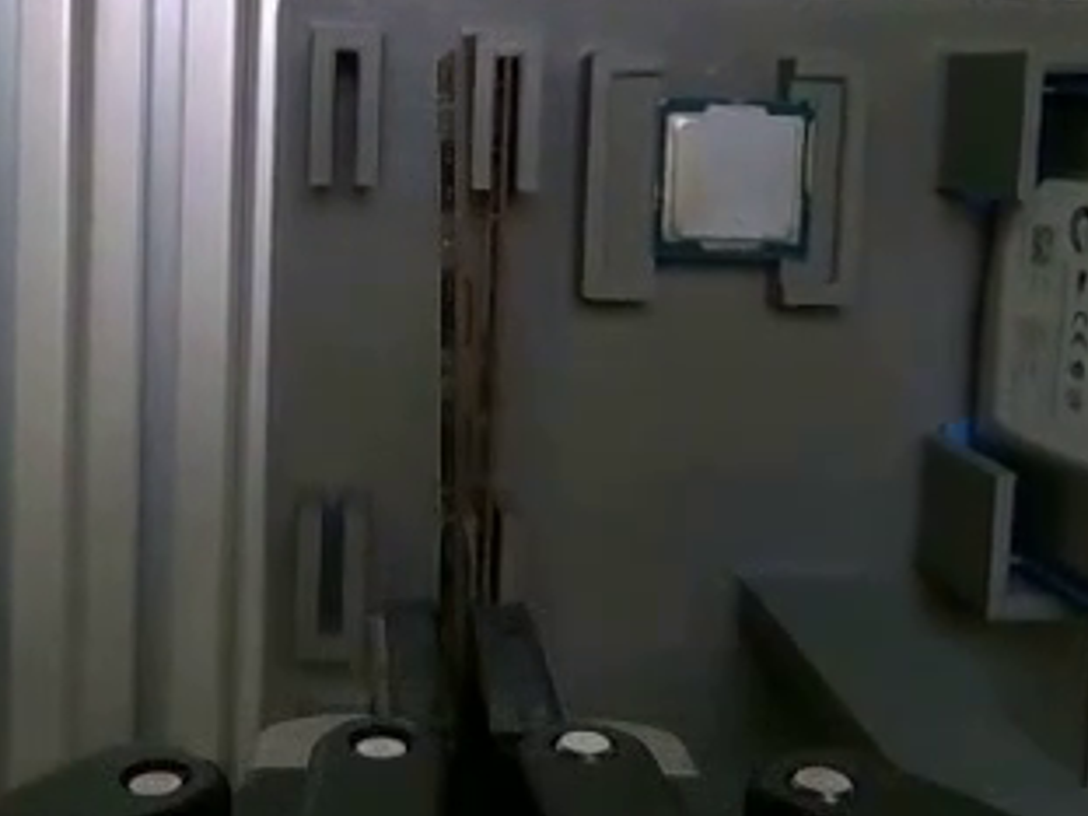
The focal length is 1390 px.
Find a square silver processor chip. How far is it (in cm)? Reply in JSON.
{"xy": [736, 155], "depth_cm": 31.6}
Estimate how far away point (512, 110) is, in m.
0.310
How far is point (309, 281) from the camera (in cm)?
32.8
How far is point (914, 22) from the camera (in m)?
0.326
